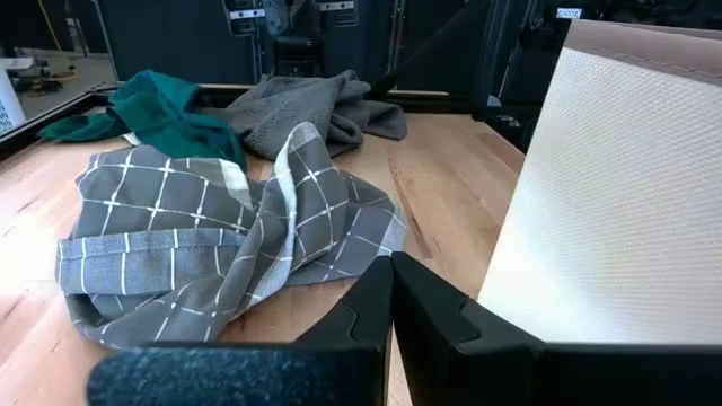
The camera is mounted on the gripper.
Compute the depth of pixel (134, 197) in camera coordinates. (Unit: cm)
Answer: 26.6 cm.
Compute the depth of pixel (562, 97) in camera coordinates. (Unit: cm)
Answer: 14.3 cm.
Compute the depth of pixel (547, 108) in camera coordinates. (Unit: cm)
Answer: 15.1 cm.
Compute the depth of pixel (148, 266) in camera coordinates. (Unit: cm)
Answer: 24.0 cm.
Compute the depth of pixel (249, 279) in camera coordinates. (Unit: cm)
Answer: 25.3 cm.
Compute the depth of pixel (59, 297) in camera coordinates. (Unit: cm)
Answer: 26.7 cm.
